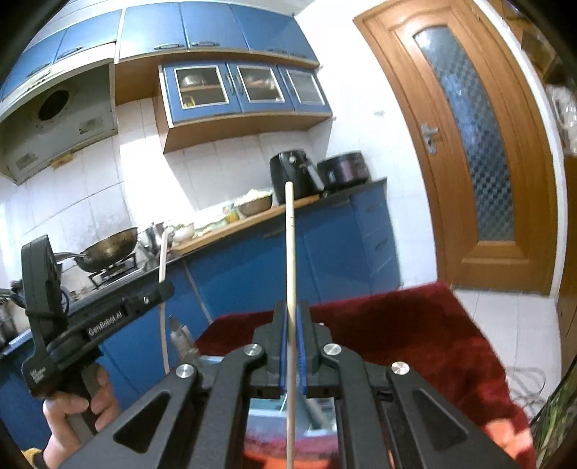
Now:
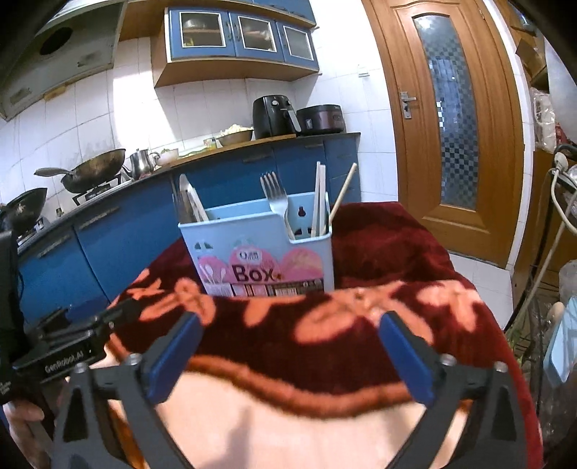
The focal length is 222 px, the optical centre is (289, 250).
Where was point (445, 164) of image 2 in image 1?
[478, 197]
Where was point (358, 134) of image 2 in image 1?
[384, 180]
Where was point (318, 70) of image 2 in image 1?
[332, 114]
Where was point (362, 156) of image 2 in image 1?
[392, 203]
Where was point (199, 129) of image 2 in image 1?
[217, 195]
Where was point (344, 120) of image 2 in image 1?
[368, 167]
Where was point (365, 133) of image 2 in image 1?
[391, 177]
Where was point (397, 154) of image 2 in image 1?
[427, 196]
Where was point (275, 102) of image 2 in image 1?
[292, 158]
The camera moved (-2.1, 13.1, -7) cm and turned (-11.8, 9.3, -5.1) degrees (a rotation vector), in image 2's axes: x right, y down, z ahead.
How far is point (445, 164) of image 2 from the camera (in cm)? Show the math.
Match in image 1: (478, 197)
Lens distortion: too large to triangulate
Estimated depth ≈ 101.2 cm
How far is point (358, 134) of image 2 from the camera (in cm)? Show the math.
Match in image 1: (384, 180)
Lens distortion: too large to triangulate
Estimated depth ≈ 131.1 cm
